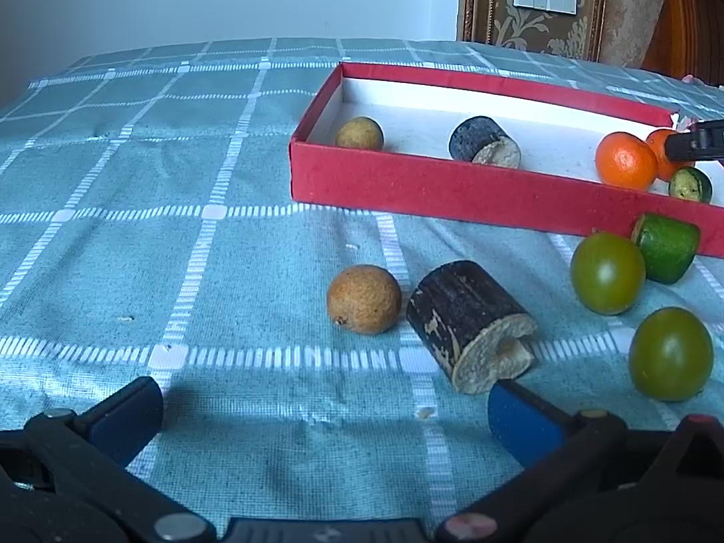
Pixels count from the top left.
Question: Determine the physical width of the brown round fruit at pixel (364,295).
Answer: About 27 millimetres.

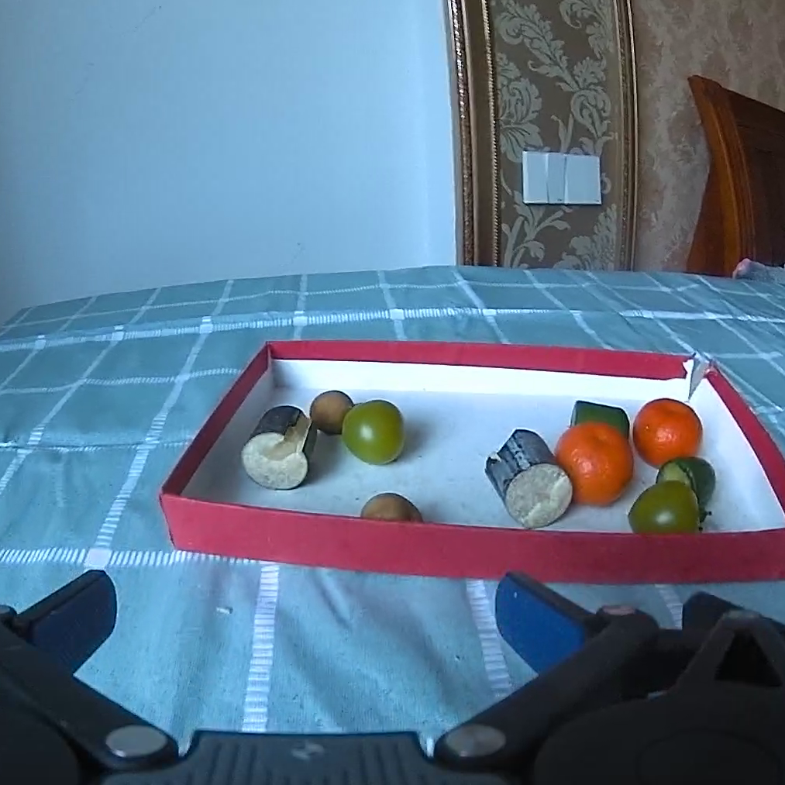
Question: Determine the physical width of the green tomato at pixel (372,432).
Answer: About 34 millimetres.

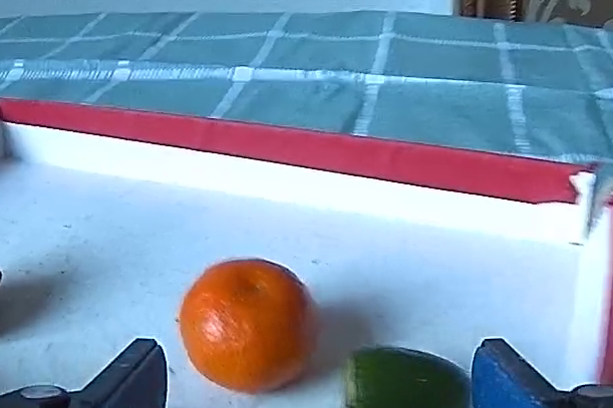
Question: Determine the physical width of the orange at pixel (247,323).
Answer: About 42 millimetres.

